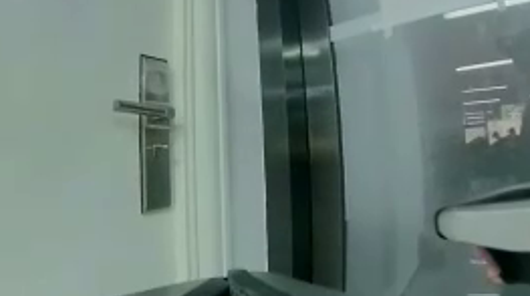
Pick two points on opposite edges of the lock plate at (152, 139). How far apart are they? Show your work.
True span ~ 33.3 cm
Edge pixels: (156, 59), (156, 210)
Apparent span = 210 - 59 = 151 px
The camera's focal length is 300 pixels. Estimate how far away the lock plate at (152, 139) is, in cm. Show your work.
Depth = focal length * true span / apparent span = 300 * 33.3 / 151 = 66.2 cm
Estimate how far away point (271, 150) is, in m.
0.893
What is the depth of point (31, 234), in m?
0.426
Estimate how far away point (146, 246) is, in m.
0.587
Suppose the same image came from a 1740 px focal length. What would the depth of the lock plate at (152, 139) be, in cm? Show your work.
Depth = focal length * true span / apparent span = 1740 * 33.3 / 151 = 383.7 cm
